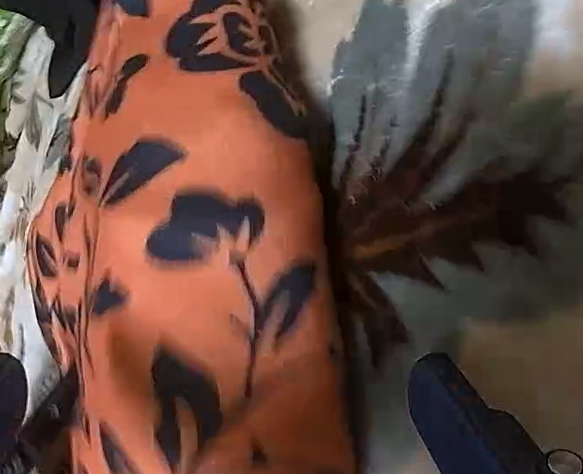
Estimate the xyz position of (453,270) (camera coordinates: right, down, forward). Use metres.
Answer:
(0.044, 0.009, 0.133)

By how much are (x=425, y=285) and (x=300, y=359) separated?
0.040m

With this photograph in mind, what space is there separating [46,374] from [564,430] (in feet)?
1.439

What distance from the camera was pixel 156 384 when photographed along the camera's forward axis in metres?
0.130

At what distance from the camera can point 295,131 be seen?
0.147m

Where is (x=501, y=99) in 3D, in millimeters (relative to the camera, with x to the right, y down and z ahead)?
(56, -35, 124)

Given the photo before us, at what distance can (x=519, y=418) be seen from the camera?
0.361 ft

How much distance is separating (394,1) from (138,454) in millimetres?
159

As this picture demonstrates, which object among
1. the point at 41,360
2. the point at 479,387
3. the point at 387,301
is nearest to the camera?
the point at 479,387

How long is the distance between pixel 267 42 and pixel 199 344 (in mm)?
97

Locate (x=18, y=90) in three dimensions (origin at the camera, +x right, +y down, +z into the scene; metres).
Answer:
(-0.341, -0.185, 0.565)

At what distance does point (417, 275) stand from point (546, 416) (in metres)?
0.054

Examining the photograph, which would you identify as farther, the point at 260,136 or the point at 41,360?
the point at 41,360

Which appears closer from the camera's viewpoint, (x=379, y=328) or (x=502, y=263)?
(x=502, y=263)

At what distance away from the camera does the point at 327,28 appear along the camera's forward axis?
178 millimetres

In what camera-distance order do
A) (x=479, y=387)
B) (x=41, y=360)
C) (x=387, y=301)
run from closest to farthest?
(x=479, y=387), (x=387, y=301), (x=41, y=360)

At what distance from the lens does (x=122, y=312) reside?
0.443 ft

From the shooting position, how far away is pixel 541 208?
0.114 metres

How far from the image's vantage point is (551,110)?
0.113m

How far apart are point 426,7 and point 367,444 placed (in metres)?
0.133

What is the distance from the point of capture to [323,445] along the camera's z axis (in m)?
0.131

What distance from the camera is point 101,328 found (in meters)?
0.139

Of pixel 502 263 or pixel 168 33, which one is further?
pixel 168 33
